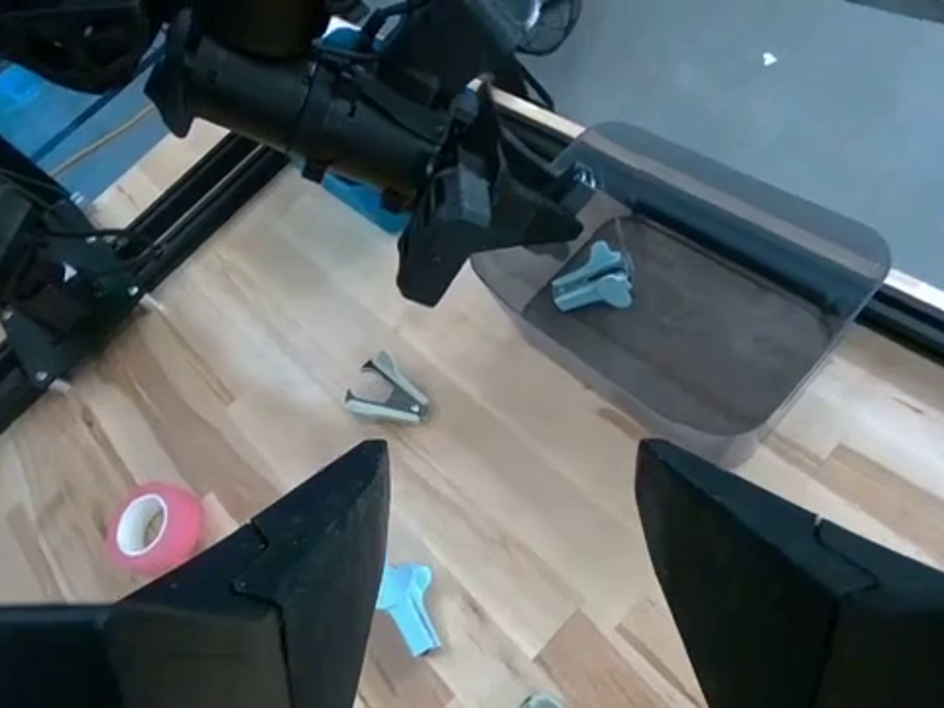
Going by the picture, should the tape roll be shifted right or left to make it less off-centre?
Right
If the image gets a direction arrow showing which way the tape roll must move to reach the gripper, does it point left or right?
Right
